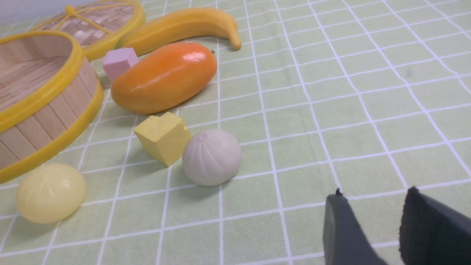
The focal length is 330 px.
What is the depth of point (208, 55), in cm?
37.9
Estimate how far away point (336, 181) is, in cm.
27.2
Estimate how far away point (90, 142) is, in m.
0.370
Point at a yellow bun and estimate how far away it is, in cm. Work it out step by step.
Location: (51, 190)
Edge pixels: (50, 163), (50, 222)
Apparent size = 222 - 163 = 59 px
Physical size ≈ 5.1 cm
Depth = focal length × physical size / apparent size = 330 × 5.1 / 59 = 28.5 cm
